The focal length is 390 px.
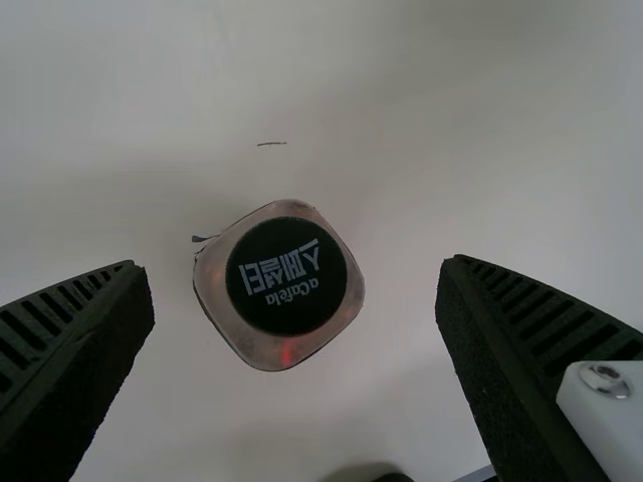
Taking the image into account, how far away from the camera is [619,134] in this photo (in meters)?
0.338

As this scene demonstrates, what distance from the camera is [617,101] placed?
0.343 m

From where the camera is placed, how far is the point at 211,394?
0.863ft

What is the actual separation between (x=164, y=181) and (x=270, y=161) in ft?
0.254

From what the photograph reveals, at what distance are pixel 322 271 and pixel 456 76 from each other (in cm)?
27.2

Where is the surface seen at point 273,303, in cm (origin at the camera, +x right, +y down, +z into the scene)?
(-1.4, 2.1, 11.9)

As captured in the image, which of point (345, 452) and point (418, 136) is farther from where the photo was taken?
point (418, 136)

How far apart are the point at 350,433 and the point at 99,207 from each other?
23.5 cm

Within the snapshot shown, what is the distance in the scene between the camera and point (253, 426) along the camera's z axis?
26.4 centimetres

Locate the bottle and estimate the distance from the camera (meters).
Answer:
(286, 276), 0.120 meters

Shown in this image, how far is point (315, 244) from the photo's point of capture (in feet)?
0.404

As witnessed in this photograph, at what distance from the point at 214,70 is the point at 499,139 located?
23.4 centimetres

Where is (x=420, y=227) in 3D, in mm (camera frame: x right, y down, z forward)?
(76, -6, 301)

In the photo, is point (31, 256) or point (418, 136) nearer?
point (31, 256)

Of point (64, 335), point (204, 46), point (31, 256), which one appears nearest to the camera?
point (64, 335)

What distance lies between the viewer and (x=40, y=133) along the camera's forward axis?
272 mm

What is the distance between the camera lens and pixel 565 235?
0.317 metres

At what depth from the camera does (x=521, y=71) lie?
1.095 feet
